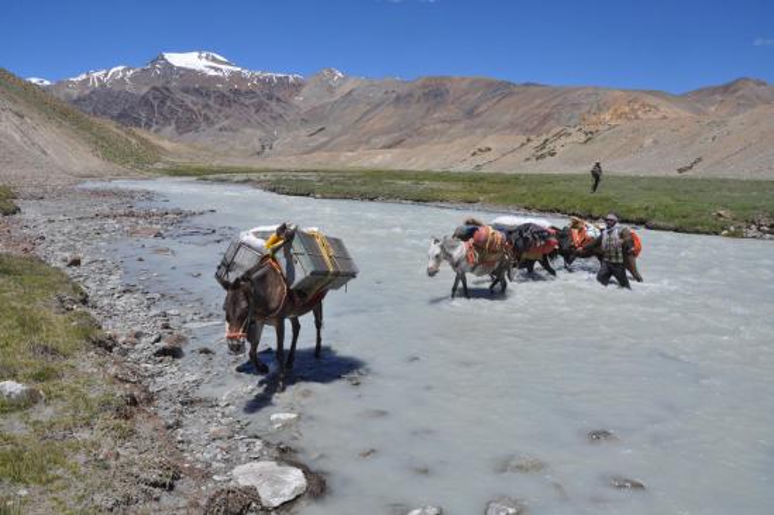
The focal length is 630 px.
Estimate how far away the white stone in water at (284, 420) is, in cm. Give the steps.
Endpoints: (270, 421), (298, 415)
Physical size ≈ 34.2 cm
Apparent size = √((298 − 270)² + (421 − 415)²) = 29 px
Distance from the camera = focal length × physical size / apparent size = 630 × 34.2 / 29 = 743.0 cm
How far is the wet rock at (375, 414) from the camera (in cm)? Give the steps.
Endpoints: (362, 413), (388, 413)
Physical size ≈ 32.9 cm
Apparent size = 388 − 362 = 26 px
Distance from the camera = focal length × physical size / apparent size = 630 × 32.9 / 26 = 797.2 cm
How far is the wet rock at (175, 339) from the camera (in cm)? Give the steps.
Endpoints: (163, 338), (186, 341)
Physical size ≈ 36.4 cm
Apparent size = √((186 − 163)² + (341 − 338)²) = 23 px
Distance from the camera = focal length × physical size / apparent size = 630 × 36.4 / 23 = 997.0 cm
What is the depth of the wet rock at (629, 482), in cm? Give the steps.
Endpoints: (610, 482), (645, 485)
Physical size ≈ 35.2 cm
Apparent size = √((645 − 610)² + (485 − 482)²) = 35 px
Distance from the camera = focal length × physical size / apparent size = 630 × 35.2 / 35 = 633.6 cm
